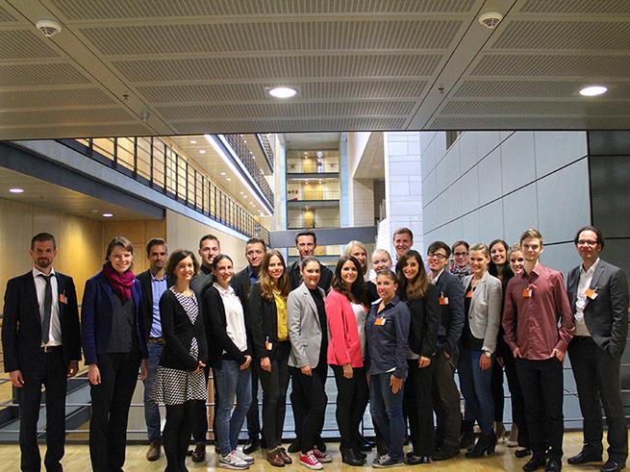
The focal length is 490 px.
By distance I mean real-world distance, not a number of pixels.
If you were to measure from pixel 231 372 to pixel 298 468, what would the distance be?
0.98 m

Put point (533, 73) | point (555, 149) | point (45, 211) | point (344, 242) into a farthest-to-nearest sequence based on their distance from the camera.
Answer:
point (344, 242) → point (45, 211) → point (555, 149) → point (533, 73)

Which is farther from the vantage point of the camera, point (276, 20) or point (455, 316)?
point (455, 316)

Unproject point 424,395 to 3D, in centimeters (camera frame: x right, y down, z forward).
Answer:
(93, 135, 411)

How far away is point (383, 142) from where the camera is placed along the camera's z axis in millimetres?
21241

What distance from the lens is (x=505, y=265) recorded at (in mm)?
4752

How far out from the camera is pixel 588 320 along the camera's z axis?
388 cm

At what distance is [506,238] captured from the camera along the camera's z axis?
794cm

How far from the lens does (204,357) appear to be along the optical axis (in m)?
3.90

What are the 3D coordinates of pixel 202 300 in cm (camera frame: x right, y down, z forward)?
(-96, 55, 416)

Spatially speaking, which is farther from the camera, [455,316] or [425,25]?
[455,316]

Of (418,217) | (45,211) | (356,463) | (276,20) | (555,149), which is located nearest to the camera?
(276,20)

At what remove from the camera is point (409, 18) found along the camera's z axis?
268 cm

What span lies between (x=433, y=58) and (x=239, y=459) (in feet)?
11.4

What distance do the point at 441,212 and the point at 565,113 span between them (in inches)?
335

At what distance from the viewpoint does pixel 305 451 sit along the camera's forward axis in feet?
13.5

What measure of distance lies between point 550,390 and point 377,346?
1.42 meters

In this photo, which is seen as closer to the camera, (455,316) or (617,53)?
(617,53)

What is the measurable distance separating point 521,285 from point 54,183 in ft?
24.1

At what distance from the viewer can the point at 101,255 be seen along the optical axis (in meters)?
13.7

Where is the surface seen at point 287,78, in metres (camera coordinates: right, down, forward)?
(-0.20, -1.12, 3.45)

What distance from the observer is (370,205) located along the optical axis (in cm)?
3025

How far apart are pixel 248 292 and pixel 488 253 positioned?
2.19 m
